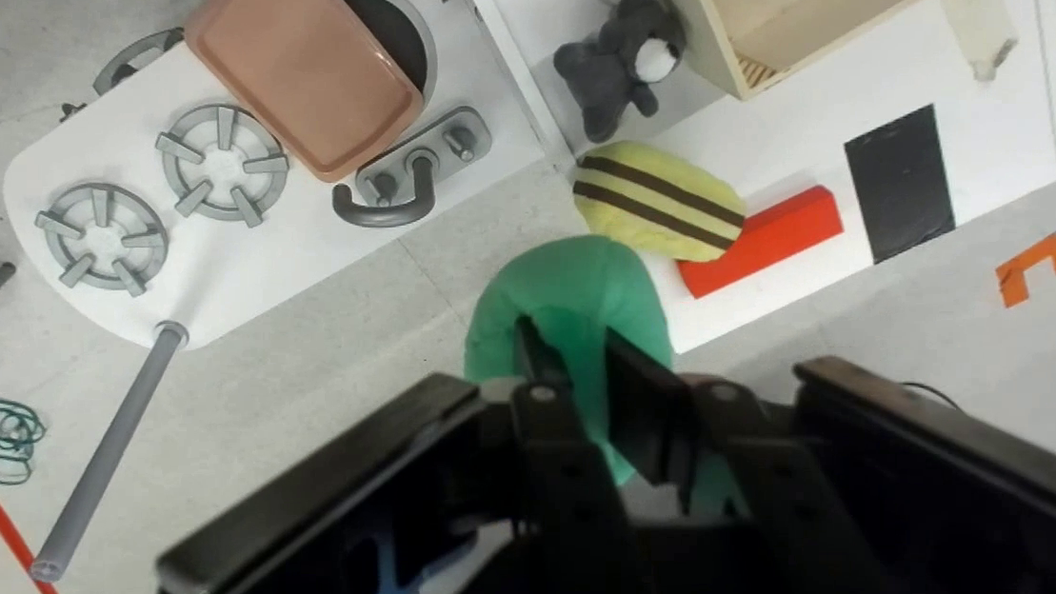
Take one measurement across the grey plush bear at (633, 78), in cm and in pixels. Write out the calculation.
Real span ≈ 4.7 cm
Edge pixels: (598, 33), (657, 109)
Apparent span = √((657 − 598)² + (109 − 33)²) = 96 px
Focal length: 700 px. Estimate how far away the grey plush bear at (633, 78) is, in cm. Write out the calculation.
Depth = focal length × real span ÷ apparent span = 700 × 4.7 ÷ 96 = 34.3 cm
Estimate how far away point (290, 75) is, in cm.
73.4
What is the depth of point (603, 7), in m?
0.353
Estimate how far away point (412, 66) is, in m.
0.732
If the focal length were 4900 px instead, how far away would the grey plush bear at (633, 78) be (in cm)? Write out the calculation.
Depth = focal length × real span ÷ apparent span = 4900 × 4.7 ÷ 96 = 239.9 cm
